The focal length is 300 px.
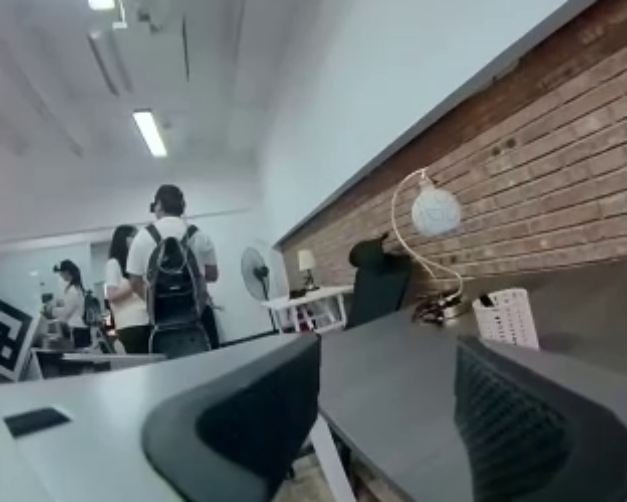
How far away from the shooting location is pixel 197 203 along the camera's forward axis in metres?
5.105

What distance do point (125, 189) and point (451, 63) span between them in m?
5.368

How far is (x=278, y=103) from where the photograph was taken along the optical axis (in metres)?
3.185

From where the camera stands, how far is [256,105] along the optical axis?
12.519 feet

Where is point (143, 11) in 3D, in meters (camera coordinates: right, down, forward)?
(-1.362, -1.647, 1.746)

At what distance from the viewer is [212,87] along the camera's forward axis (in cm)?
344.2

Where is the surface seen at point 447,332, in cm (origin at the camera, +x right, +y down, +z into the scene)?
(29.8, 19.8, 65.8)

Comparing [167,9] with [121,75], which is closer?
[167,9]

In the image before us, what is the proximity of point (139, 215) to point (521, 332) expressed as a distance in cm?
554.7

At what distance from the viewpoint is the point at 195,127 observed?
14.394ft

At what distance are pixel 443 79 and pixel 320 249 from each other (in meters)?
2.330

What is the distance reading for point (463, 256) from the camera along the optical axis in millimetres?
1212

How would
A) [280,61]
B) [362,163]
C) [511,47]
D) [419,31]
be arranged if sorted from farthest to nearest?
[280,61], [362,163], [419,31], [511,47]

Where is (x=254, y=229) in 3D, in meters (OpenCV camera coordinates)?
(-1.019, -0.345, 5.310)

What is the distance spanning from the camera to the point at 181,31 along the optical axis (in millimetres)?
2015

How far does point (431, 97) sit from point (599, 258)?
816 mm

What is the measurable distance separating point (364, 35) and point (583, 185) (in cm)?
128.5

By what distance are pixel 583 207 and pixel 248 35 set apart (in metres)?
3.008

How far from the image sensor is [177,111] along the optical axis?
3.311 meters

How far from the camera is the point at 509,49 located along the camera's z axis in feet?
2.048

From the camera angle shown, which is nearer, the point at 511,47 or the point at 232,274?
the point at 511,47

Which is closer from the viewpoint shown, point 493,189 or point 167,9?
point 493,189

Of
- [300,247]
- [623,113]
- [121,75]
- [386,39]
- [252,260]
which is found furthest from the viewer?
[252,260]
